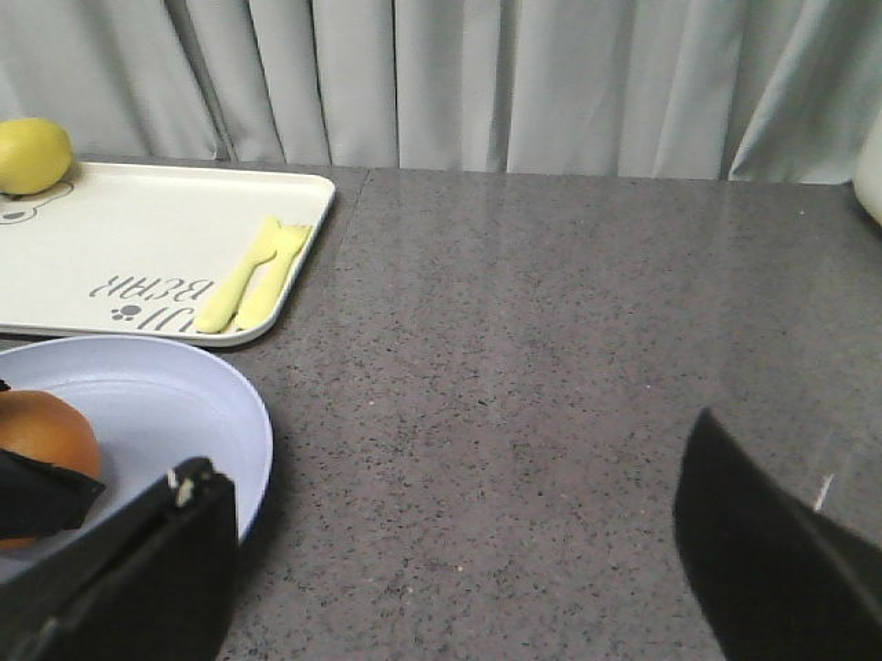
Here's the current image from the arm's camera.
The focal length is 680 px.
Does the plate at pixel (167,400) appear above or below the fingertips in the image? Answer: above
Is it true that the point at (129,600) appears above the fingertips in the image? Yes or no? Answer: no
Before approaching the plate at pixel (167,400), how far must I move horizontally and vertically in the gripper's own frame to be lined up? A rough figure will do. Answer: left: 16 centimetres / down: 11 centimetres
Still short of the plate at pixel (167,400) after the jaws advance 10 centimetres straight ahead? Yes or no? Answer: yes
